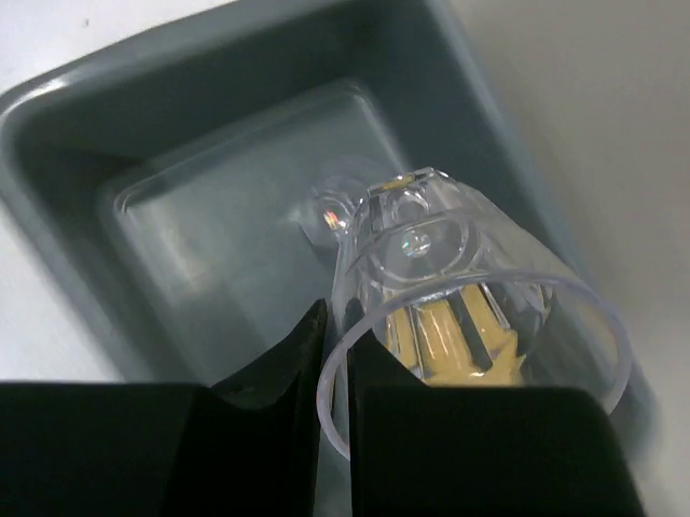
Depth-wise, of pixel (466, 124) and pixel (581, 452), the nearer is pixel (581, 452).
Depth-wise, of pixel (155, 343) and pixel (135, 179), the nearer is pixel (155, 343).
Depth-wise, of pixel (657, 260) and pixel (422, 158), the nearer is pixel (657, 260).
The estimated depth of pixel (340, 16) from the camera is 14.7 inches.
Between pixel (135, 179) and pixel (657, 260), the distance is 19.7 inches.
